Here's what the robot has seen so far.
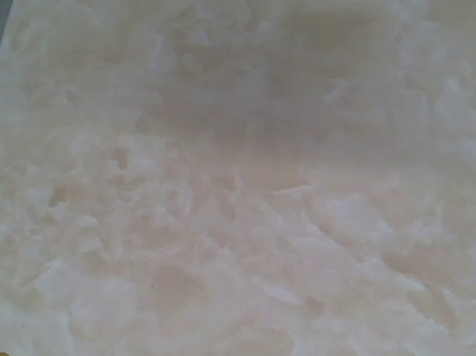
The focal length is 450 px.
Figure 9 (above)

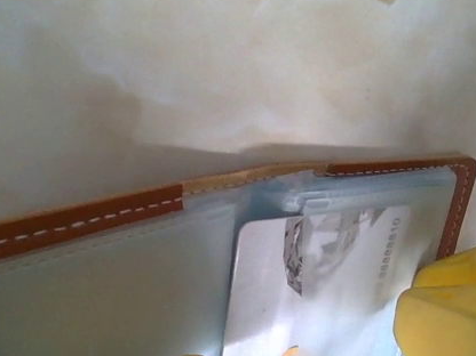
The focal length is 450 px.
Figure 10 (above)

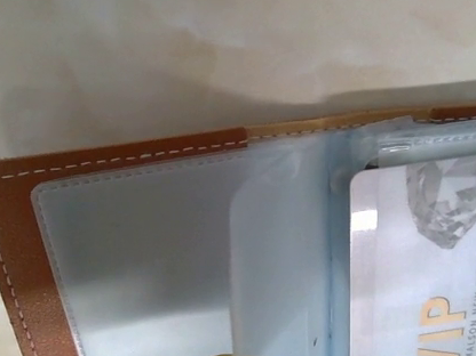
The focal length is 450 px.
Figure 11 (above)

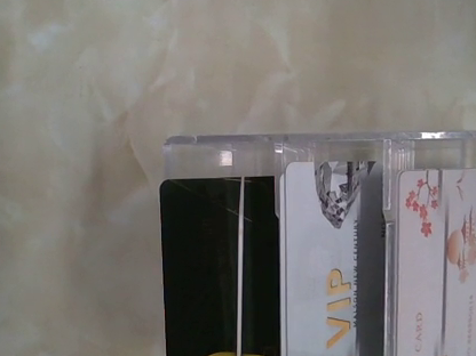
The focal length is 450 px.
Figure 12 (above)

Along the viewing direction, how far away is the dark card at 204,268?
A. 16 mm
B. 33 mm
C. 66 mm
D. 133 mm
D

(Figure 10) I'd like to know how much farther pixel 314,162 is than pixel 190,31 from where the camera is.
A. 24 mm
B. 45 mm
A

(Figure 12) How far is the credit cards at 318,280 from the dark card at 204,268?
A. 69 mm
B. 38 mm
B

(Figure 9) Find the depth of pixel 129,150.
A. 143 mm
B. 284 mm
B

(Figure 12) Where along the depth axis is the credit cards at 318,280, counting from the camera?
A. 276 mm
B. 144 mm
B

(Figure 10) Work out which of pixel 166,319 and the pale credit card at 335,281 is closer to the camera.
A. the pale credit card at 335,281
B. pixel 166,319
B

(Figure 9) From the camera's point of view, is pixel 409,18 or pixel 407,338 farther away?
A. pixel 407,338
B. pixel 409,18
B

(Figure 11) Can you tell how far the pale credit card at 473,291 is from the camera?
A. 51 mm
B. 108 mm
B

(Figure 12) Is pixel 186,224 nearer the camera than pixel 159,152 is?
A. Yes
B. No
A

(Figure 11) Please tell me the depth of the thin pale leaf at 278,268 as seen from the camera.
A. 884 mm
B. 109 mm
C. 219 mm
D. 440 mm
B

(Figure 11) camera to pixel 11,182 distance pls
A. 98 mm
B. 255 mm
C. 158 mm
A

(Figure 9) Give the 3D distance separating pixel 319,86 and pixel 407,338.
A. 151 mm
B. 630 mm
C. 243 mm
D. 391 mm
A

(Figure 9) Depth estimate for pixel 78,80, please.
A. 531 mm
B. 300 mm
B

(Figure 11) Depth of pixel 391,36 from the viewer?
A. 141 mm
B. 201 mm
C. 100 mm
C

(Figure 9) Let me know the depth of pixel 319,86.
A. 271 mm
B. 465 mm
A

